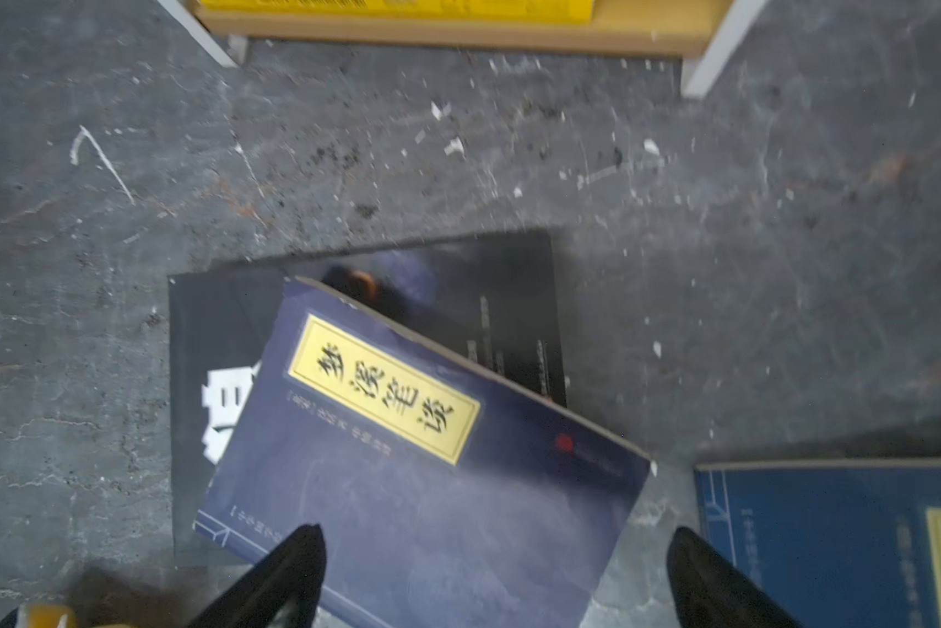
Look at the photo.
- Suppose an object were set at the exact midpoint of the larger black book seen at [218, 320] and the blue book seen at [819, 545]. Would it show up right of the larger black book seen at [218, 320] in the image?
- yes
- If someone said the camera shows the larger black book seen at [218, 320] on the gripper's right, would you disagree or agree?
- disagree
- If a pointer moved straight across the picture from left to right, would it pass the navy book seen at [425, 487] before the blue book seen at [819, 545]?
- yes
